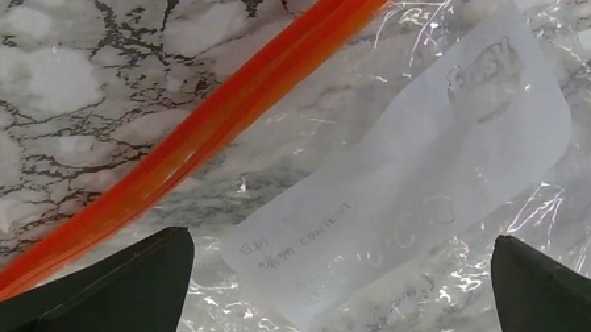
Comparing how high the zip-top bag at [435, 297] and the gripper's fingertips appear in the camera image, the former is lower.
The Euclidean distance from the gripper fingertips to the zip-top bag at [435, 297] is 0.109 m.
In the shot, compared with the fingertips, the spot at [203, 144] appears higher.
